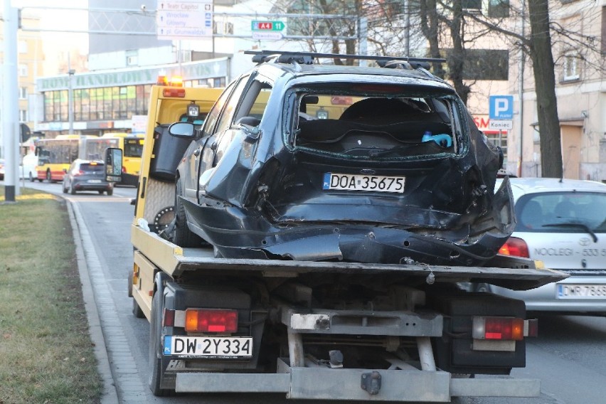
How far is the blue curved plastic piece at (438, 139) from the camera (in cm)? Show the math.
Endpoints: (422, 135), (452, 142)
Real span: about 19.2 cm
Span in pixels = sqrt((452 - 422)^2 + (142 - 135)^2) = 31 px
Focal length: about 960 px
Depth = focal length * real span / span in pixels = 960 * 19.2 / 31 = 594.6 cm
